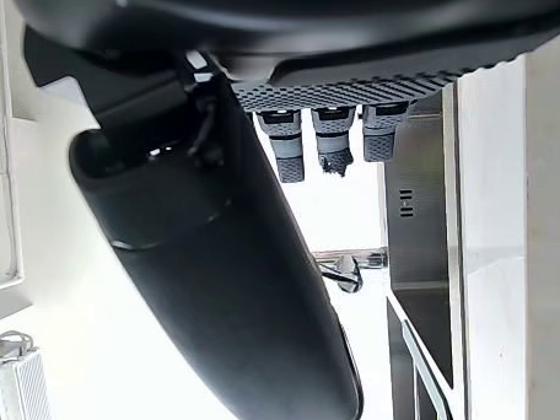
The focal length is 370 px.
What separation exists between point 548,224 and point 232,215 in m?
0.218

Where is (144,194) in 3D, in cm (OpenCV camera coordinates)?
(-2.2, -0.2, 6.0)

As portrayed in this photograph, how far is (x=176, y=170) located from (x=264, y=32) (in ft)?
0.081

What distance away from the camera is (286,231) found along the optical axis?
0.071m

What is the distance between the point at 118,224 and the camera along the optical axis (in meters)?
0.063

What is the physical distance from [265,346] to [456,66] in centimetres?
6.7

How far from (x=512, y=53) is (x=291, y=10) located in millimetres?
41

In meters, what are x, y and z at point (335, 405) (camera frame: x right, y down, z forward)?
(0.013, 0.048, 0.092)

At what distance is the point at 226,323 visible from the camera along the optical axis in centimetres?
7.5

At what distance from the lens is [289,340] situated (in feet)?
0.263

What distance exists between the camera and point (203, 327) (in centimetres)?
7.5

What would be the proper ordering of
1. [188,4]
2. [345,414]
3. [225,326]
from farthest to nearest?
[345,414] → [225,326] → [188,4]

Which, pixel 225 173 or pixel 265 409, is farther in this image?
pixel 265 409

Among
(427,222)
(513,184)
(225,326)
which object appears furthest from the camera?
(427,222)

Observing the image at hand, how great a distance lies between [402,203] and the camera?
0.595m

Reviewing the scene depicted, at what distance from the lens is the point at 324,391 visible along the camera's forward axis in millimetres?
90

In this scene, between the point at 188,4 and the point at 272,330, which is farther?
the point at 272,330

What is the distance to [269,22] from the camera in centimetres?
5.2

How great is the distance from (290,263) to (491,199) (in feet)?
0.745

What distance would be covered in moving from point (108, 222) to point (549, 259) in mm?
240

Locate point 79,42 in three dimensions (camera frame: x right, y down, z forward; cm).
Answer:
(-2.9, -2.4, 5.3)

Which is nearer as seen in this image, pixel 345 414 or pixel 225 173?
pixel 225 173

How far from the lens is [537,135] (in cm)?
20.6
